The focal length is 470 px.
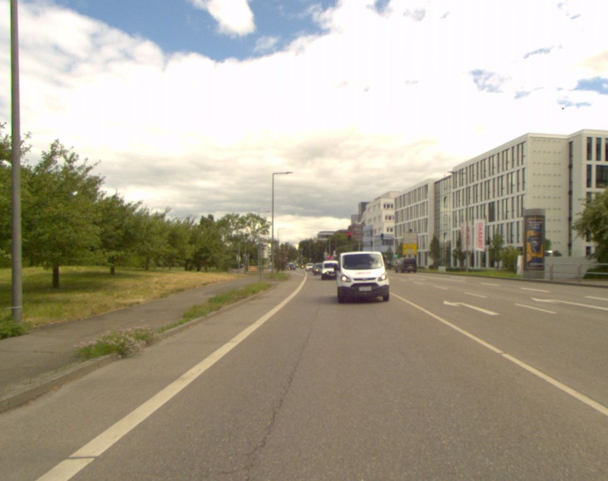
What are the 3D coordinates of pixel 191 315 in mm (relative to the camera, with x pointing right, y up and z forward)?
(-3232, -2230, 14143)

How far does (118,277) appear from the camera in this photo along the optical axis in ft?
101

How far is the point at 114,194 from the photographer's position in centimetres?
2329

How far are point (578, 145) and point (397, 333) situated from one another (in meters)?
61.6

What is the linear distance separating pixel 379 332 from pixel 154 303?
1188 cm

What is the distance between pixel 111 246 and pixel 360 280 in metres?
11.9

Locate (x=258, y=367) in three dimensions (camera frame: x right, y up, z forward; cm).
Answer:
(-72, -208, 771)

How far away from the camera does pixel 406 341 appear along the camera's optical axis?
9458 millimetres

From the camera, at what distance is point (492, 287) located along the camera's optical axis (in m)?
24.3

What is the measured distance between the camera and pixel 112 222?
76.0ft

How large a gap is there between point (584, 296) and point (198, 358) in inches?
599

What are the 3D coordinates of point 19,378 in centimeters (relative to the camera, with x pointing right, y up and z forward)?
(-397, -197, 696)

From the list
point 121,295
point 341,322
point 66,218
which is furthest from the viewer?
point 121,295

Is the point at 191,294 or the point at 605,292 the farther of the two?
the point at 191,294

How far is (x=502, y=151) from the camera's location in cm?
6775

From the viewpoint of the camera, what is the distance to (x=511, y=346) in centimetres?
851

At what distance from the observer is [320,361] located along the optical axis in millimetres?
7964

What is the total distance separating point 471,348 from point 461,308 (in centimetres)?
685

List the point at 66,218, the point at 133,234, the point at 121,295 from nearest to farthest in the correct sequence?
the point at 66,218 → the point at 121,295 → the point at 133,234

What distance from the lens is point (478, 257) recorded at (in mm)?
74928

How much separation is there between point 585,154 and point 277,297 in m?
53.3

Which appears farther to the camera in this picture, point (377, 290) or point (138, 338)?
point (377, 290)

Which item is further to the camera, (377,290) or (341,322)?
(377,290)
